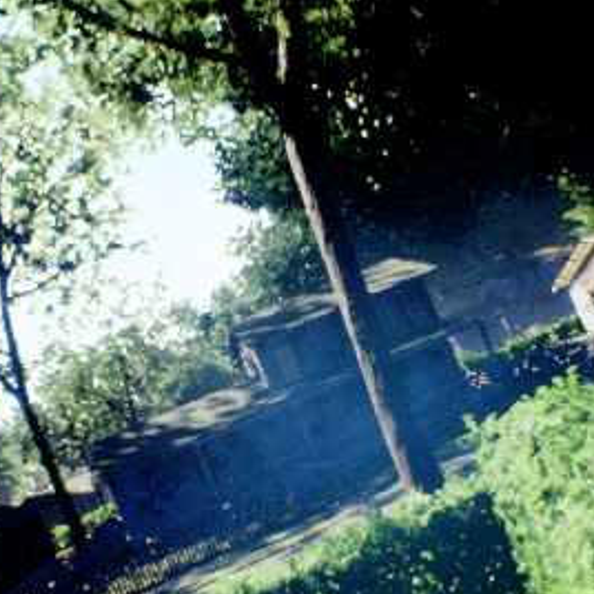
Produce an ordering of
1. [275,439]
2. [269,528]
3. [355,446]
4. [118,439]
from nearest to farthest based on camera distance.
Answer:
[269,528], [355,446], [275,439], [118,439]

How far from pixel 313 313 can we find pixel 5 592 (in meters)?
21.6

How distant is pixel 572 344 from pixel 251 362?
1852 centimetres

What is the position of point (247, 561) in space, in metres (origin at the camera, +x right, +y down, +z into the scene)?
(-1.63, 8.63, 22.03)

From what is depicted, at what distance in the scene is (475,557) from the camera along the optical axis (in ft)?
30.6

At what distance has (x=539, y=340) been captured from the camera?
61.5 metres

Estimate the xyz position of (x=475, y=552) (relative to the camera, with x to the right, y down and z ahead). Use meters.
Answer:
(2.48, 3.59, 9.53)

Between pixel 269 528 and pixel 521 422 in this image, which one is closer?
pixel 521 422

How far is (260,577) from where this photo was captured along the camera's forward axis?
896 centimetres

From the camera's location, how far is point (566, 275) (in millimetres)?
50992

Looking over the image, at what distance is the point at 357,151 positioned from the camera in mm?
26655

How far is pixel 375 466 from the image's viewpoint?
32.8 m

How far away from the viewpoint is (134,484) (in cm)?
3631

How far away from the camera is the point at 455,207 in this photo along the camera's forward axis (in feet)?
99.5

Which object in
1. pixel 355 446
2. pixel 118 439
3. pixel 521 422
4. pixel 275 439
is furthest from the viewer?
pixel 118 439

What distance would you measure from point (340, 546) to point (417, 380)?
30315 millimetres

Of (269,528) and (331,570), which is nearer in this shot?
(331,570)

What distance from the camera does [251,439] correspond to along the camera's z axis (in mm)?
37760

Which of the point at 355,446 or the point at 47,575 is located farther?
the point at 47,575

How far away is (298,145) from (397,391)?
5087 millimetres

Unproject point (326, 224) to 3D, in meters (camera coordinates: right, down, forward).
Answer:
(0.56, -1.29, 13.83)

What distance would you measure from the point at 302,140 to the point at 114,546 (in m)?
36.4

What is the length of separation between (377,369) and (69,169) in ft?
113
